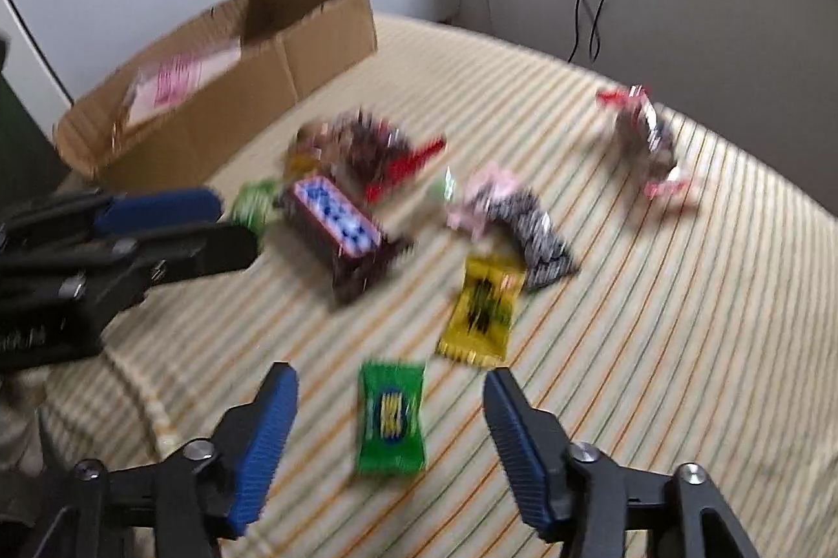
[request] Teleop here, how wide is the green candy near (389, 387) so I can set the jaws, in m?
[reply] About 0.02 m across.
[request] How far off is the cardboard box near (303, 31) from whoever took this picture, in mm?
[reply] About 235 mm.
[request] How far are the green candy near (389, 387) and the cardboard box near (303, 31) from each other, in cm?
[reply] Close to 23 cm.
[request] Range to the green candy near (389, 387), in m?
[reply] Close to 0.15 m.
